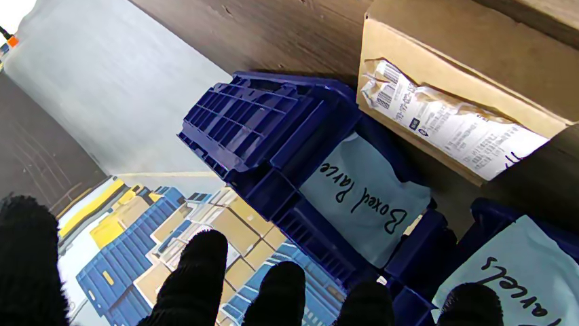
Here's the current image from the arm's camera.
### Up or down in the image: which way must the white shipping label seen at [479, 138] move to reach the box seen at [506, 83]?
Up.

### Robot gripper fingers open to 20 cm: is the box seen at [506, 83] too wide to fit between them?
No.

